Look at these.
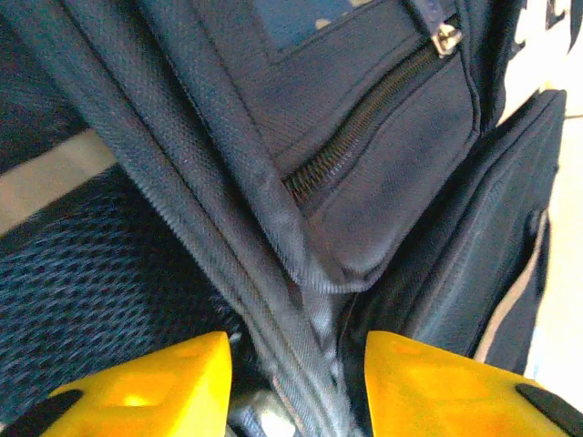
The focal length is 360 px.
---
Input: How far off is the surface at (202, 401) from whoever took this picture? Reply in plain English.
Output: About 7.2 centimetres.
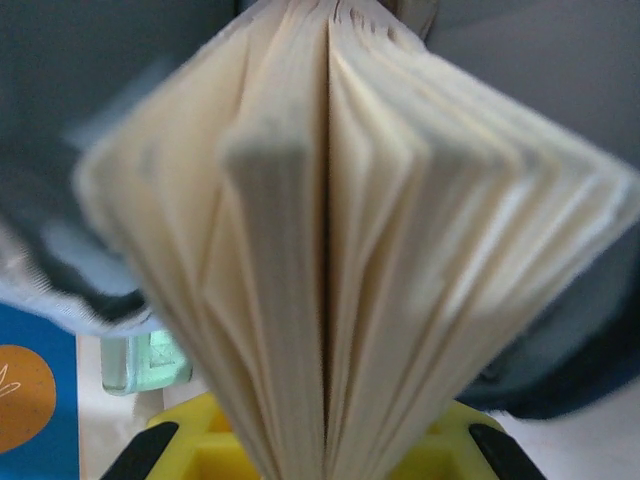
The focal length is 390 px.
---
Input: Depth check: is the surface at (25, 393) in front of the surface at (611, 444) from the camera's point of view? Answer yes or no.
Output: No
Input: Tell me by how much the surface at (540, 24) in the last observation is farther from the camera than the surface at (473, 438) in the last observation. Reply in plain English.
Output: 14.9 centimetres more distance.
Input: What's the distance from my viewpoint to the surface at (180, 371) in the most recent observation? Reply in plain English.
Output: It's about 58.2 centimetres away.
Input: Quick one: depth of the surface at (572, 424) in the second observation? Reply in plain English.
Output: 19.3 centimetres.
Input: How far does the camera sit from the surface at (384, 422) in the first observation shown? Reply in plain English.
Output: Roughly 7.8 centimetres.
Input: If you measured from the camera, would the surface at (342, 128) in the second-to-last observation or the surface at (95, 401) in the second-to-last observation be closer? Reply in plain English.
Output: That's the surface at (95, 401) in the second-to-last observation.
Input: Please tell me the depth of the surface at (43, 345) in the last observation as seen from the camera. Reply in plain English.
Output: The depth is 66.8 centimetres.
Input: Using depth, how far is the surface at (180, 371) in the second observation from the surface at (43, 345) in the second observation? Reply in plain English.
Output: It comes to 28.0 centimetres.
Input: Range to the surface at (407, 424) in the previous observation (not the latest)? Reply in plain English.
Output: The camera is 6.4 centimetres from the surface at (407, 424) in the previous observation (not the latest).
